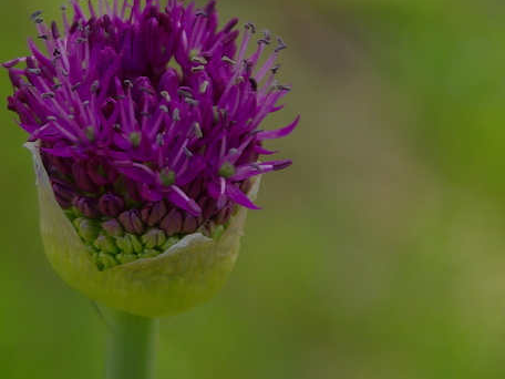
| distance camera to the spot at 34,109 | 7 in |
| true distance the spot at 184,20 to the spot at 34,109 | 1 in |
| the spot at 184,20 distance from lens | 8 in |
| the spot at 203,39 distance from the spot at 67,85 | 1 in |
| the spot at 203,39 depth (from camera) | 8 in |
